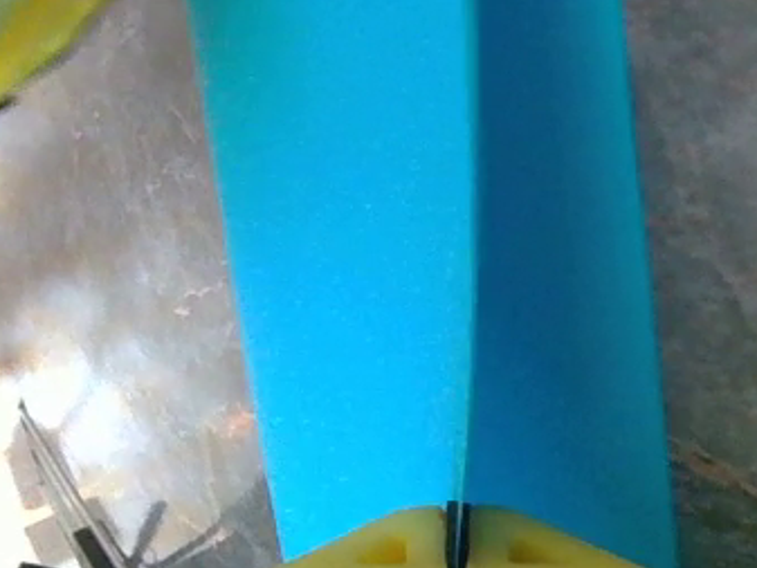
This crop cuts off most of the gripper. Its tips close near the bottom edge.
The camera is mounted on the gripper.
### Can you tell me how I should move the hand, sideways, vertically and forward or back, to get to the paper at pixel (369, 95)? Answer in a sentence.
Move 1.2 centimeters to the left, 4.0 centimeters up and 3.3 centimeters forward.

